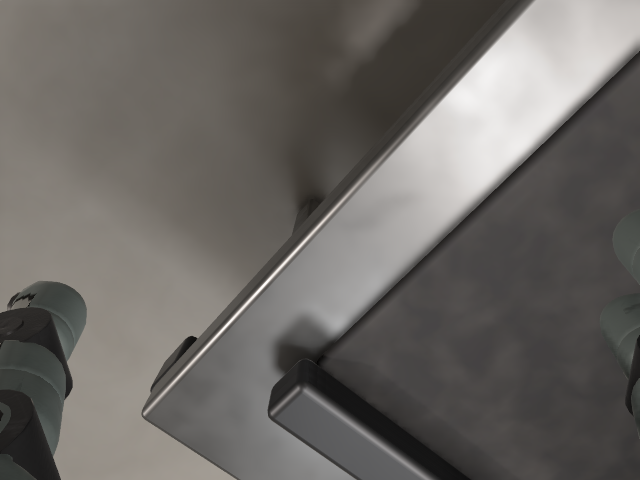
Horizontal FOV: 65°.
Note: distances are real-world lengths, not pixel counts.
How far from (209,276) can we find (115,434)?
71.8 centimetres

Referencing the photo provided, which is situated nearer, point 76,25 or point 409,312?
point 409,312

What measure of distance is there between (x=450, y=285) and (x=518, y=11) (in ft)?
0.800

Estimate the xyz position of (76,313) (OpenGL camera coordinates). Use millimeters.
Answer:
(-61, -18, -124)

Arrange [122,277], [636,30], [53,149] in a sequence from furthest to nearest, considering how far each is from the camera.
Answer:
[122,277], [53,149], [636,30]

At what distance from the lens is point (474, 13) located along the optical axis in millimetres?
1201

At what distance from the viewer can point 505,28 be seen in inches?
16.18

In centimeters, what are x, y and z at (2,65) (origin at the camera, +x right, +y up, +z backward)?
(-81.8, 45.0, -128.9)

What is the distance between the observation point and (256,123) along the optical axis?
1318 millimetres

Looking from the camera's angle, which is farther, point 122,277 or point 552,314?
point 122,277

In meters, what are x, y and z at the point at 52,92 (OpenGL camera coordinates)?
(-0.700, 0.386, -1.309)

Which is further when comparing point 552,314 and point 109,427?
point 109,427

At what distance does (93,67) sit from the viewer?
1282 mm

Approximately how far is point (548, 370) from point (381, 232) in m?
0.227

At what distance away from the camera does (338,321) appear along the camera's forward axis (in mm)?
518

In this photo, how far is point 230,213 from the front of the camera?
1.413 metres

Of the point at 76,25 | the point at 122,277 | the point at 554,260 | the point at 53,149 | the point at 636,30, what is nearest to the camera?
the point at 636,30

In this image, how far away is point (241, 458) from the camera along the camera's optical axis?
1.939ft

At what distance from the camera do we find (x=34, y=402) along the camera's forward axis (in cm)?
8.7

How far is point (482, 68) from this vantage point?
42.2 cm

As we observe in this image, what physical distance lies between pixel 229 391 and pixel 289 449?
0.104 metres

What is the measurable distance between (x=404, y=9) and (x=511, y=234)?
3.039ft

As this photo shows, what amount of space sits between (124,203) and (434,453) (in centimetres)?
115.2
